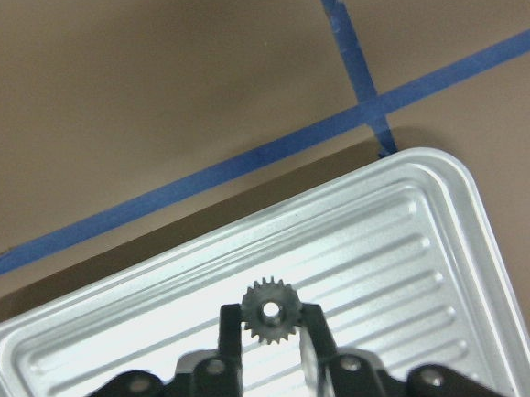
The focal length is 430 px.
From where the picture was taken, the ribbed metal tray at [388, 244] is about 22 cm away.
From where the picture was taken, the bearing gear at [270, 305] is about 15 cm away.
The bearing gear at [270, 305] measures 2 cm across.
